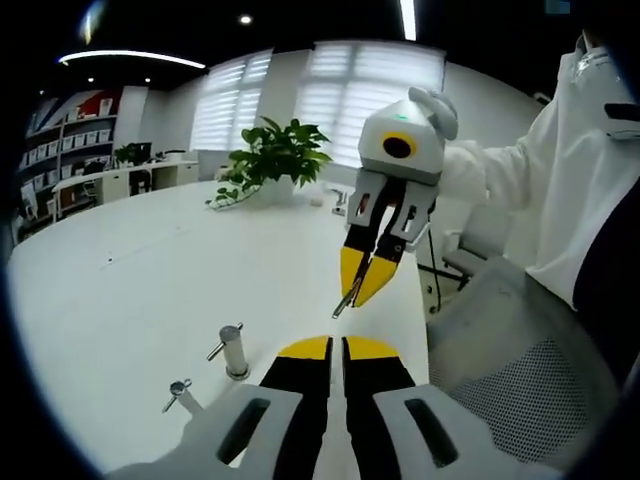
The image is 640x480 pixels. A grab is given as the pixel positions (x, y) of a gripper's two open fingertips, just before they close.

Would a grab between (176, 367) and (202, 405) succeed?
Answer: No

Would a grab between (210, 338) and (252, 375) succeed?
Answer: Yes

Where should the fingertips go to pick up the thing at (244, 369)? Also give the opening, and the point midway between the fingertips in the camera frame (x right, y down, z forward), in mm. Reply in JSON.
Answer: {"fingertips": [[212, 340], [253, 371]], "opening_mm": 55, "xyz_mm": [-96, 105, 162]}

